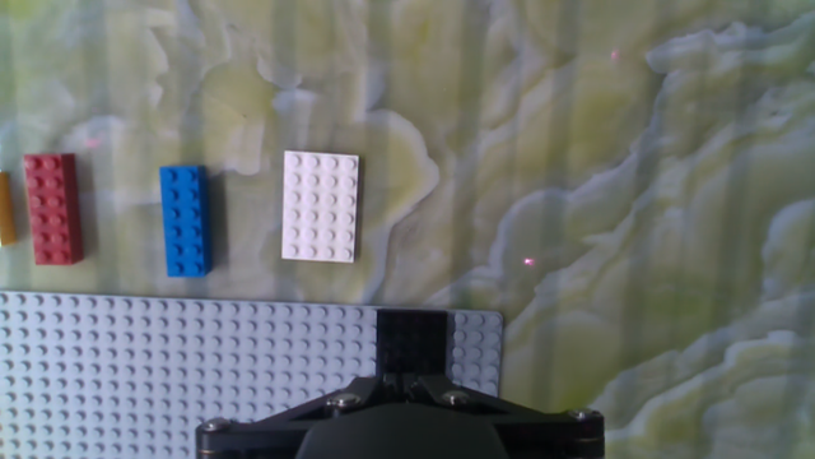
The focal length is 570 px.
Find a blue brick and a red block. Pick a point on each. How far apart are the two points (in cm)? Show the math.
Blue brick: at (185, 196), depth ~ 24.3 cm
Red block: at (49, 167), depth ~ 24.1 cm
Difference across the image ~ 5.7 cm
Depth difference = 24.3 - 24.1 = 0.2 cm
Straight-line distance = sqrt(difference across the image**2 + depth difference**2) = sqrt(5.7**2 + 0.2**2) = 5.7 cm
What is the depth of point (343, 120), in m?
0.250
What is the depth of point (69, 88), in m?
0.246
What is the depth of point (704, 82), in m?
0.248
